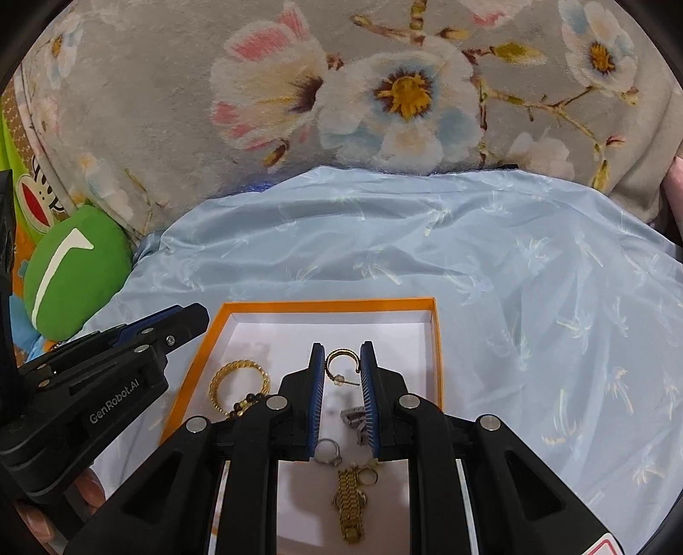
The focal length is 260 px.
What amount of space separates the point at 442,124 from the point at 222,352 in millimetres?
373

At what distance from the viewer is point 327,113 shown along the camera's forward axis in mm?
283

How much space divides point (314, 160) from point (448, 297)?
261mm

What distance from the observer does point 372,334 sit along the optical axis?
22.7cm

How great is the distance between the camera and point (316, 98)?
0.265 m

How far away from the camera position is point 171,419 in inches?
6.55

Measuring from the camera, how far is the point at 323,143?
32.2cm

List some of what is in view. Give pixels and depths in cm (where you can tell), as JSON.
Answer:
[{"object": "silver watch", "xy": [354, 420], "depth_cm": 16.8}, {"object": "gold hoop earring", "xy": [341, 358]}, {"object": "gold twisted bangle", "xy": [239, 384]}]

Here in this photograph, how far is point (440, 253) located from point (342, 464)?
0.211 meters

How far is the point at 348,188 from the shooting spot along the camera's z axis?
0.291m

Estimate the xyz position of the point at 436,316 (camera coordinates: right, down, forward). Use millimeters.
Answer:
(70, 22, 189)

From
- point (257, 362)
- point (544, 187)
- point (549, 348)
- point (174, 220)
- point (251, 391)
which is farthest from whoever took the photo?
point (174, 220)

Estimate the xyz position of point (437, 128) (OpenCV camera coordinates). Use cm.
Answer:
(12.2, -20.5, 28.3)

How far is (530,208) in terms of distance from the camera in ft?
0.833

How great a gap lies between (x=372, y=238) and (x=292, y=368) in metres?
0.154

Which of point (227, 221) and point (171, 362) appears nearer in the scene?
point (171, 362)

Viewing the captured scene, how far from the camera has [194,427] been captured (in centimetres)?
6.2

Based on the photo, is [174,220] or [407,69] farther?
[174,220]
